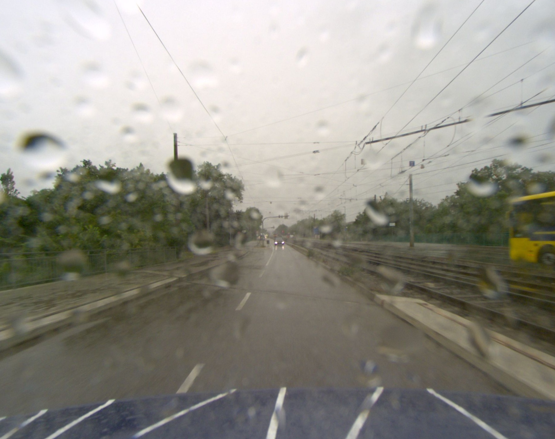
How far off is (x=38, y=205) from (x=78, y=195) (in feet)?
8.86

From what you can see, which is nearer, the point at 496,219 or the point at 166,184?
the point at 496,219

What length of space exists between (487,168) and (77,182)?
5955 centimetres

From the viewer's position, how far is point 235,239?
68.3 metres

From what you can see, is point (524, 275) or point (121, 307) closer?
point (121, 307)

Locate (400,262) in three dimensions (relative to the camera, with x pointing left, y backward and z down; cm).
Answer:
(-708, -1620, 253)

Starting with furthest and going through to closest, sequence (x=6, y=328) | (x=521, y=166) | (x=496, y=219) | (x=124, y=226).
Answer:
(x=521, y=166)
(x=496, y=219)
(x=124, y=226)
(x=6, y=328)

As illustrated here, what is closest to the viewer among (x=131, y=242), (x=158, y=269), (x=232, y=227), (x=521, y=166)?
(x=158, y=269)

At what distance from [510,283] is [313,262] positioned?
11822mm

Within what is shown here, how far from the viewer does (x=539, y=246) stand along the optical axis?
11129mm

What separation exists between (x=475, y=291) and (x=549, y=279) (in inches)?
160

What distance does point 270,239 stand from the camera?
5518 centimetres

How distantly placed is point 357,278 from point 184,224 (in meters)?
19.9

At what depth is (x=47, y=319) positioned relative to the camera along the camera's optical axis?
6.09 m

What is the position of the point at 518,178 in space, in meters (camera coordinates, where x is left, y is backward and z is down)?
(-39.36, -46.71, -6.62)

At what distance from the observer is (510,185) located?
4873cm

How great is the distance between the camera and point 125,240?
20.9 m

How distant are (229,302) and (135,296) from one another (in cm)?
308

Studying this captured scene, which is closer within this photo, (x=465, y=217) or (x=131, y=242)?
(x=131, y=242)

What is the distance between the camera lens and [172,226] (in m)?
27.1

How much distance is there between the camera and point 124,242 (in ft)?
64.3

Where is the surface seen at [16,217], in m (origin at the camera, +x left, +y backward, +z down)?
(17.67, -19.88, -0.06)

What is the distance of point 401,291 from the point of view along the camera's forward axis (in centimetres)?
841
